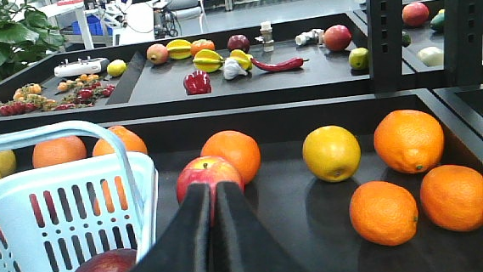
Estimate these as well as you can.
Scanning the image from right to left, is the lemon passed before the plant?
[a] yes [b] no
[a]
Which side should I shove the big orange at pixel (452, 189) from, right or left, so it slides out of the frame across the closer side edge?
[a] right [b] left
[b]
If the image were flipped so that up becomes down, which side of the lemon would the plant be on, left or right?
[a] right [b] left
[b]
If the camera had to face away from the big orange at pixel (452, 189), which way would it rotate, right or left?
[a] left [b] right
[a]
